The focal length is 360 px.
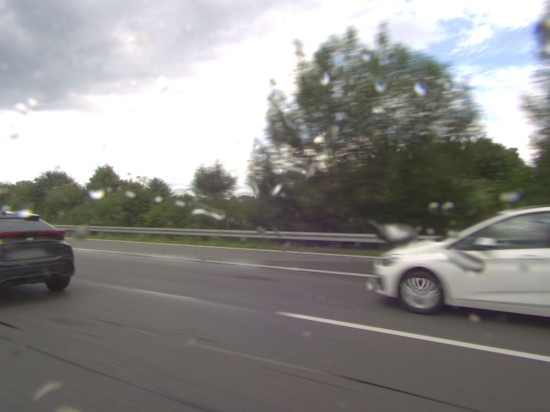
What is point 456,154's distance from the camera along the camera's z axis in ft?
51.7

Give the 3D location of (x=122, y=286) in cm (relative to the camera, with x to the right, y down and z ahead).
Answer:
(-321, 163, 756)

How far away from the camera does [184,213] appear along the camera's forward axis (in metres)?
23.7

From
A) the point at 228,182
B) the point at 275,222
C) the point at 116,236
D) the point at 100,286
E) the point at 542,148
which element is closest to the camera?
the point at 100,286

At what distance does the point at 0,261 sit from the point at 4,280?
0.88 feet

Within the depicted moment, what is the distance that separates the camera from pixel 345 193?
1679cm

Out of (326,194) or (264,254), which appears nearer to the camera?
(264,254)

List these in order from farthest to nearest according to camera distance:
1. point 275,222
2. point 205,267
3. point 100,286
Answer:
point 275,222 > point 205,267 > point 100,286

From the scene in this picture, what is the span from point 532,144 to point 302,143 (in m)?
9.52

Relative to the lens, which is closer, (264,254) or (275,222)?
(264,254)

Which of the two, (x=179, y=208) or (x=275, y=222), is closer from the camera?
(x=275, y=222)

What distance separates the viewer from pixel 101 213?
28980 millimetres

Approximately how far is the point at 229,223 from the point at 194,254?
8.27m

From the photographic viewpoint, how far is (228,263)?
1072 cm

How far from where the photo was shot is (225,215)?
70.2 feet

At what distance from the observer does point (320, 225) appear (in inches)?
706

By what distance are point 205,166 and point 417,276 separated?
20193 mm

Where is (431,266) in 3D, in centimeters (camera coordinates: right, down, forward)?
(231, 86, 528)

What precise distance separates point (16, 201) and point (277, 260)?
6143cm

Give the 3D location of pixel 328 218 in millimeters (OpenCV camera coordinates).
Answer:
(2507, 578, 17001)

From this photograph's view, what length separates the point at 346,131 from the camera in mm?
16496

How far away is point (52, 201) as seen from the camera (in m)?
50.4

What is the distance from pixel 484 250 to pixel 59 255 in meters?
6.25
